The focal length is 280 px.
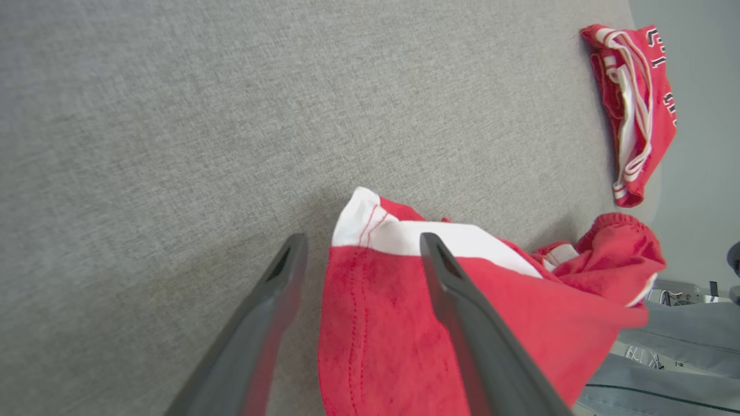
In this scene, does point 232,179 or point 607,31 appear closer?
point 232,179

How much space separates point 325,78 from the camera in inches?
5.54

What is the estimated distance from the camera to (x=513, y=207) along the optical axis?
0.675 feet

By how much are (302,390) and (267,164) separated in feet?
0.336

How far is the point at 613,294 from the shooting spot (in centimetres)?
16.3

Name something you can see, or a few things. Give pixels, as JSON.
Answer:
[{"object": "white-striped hem", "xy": [370, 222]}]

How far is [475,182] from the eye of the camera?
0.186 m

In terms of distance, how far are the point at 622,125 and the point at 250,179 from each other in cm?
35.3

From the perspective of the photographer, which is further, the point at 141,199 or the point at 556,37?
the point at 556,37

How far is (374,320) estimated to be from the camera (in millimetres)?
111

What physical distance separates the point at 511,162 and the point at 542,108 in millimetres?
66

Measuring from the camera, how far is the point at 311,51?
139mm

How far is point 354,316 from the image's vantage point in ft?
0.363

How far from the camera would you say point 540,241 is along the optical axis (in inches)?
8.76

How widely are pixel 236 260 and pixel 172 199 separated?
3.4 centimetres

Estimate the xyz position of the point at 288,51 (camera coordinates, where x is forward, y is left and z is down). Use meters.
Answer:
(0.133, 0.038, -0.071)

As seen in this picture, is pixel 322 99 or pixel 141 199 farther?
pixel 322 99

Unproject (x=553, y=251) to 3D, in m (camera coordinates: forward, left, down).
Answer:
(0.201, -0.132, 0.035)
